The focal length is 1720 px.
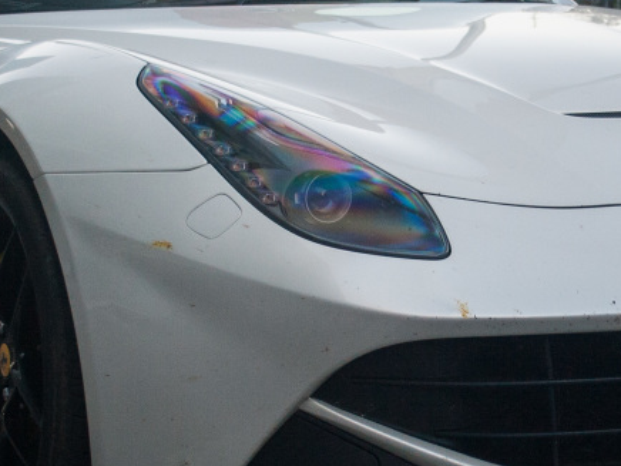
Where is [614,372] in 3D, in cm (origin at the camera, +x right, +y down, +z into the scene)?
(45, 21, 253)

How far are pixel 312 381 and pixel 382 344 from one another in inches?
4.8

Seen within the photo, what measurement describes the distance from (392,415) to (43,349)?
0.64m

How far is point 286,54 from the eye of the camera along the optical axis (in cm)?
313

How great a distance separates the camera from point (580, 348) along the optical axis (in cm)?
252

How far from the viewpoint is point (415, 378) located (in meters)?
2.51

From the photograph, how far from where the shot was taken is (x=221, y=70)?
2981 mm

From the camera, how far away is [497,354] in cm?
250

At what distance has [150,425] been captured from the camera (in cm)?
266

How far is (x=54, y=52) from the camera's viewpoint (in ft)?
10.3

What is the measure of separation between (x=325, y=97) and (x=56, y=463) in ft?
2.45

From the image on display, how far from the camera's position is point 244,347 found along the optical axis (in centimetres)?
255

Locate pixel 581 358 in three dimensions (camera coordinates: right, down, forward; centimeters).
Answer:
(40, 18, 252)

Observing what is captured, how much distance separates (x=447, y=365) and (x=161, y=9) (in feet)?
4.93

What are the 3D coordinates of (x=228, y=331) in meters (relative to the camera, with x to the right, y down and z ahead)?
(-0.12, 0.15, 2.56)

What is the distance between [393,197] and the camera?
8.49 feet

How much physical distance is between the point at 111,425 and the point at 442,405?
536mm
